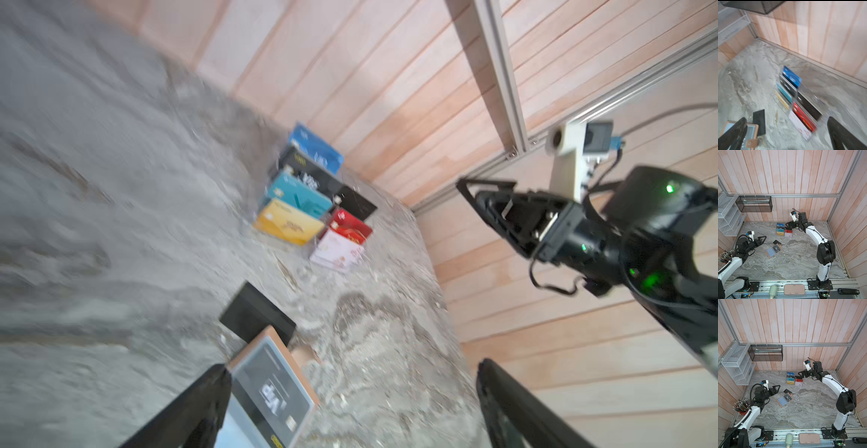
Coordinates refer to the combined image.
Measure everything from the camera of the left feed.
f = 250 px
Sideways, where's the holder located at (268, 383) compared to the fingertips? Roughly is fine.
To be in line with the holder located at (268, 383), the fingertips should slide 8 centimeters left.
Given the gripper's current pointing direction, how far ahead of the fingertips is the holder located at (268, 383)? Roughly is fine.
The forward offset of the holder located at (268, 383) from the gripper's fingertips along the tool axis is 11 centimeters.
